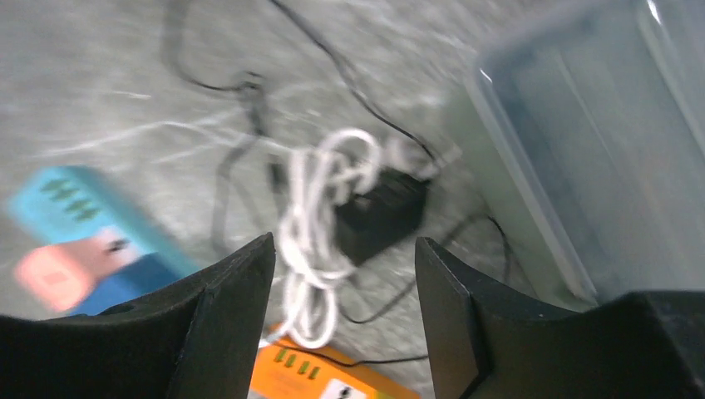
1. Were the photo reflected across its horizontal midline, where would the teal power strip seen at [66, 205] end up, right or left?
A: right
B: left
B
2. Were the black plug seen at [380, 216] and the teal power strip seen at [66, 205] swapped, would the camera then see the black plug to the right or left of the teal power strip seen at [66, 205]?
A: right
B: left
B
